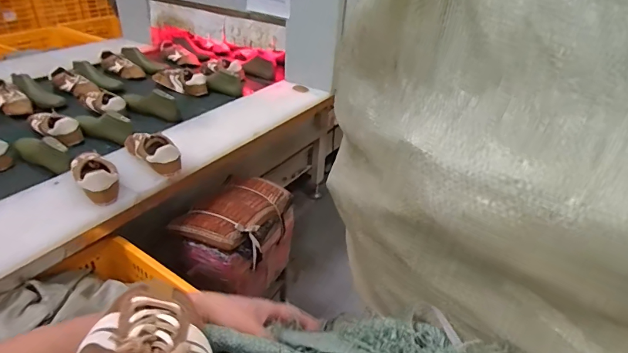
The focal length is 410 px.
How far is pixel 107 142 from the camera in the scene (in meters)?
1.445

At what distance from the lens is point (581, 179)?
0.257 meters

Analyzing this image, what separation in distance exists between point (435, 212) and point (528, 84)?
0.112 meters

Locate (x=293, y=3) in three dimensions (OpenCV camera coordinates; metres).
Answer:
(-0.085, -0.703, 1.751)

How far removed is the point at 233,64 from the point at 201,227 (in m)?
0.990

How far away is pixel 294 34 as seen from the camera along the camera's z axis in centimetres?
183.5

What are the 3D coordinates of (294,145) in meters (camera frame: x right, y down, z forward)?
(-0.095, -0.147, 2.086)

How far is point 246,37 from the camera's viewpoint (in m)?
1.924

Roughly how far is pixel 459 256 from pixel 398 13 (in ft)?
0.671

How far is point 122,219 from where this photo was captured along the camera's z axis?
1.032 m

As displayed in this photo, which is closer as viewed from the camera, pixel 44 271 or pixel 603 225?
pixel 603 225

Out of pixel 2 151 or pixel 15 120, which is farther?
pixel 15 120

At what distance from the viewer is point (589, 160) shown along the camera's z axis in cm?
26.1

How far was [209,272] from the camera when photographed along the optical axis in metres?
1.169

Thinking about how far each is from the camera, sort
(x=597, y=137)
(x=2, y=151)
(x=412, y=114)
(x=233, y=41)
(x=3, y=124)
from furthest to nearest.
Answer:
1. (x=233, y=41)
2. (x=3, y=124)
3. (x=2, y=151)
4. (x=412, y=114)
5. (x=597, y=137)

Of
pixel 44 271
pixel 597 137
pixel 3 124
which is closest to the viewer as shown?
pixel 597 137

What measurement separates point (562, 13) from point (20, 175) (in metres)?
1.320

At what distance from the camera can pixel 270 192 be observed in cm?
136.9

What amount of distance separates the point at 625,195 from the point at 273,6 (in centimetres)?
177.0

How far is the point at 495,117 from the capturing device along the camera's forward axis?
311 millimetres

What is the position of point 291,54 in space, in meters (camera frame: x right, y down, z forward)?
(-0.099, -0.530, 1.863)

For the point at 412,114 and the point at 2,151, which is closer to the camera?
the point at 412,114

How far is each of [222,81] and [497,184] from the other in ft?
5.311
